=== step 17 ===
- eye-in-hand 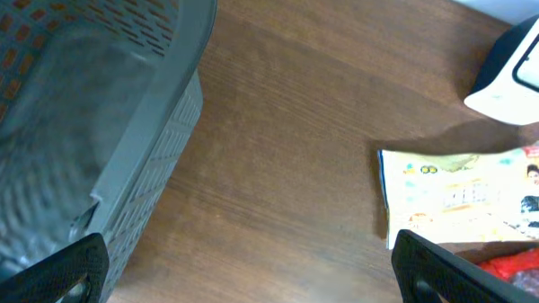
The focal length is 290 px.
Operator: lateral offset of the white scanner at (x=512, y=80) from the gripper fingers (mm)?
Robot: 323 millimeters to the right
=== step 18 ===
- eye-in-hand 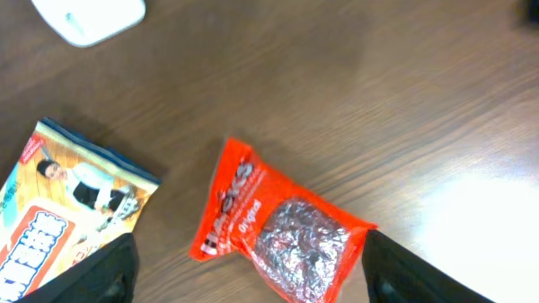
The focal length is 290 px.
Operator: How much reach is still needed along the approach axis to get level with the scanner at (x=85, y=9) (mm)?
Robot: 239 millimeters
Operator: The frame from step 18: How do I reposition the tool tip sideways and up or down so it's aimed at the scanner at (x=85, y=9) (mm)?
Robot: 162 millimeters to the left; 66 millimeters up
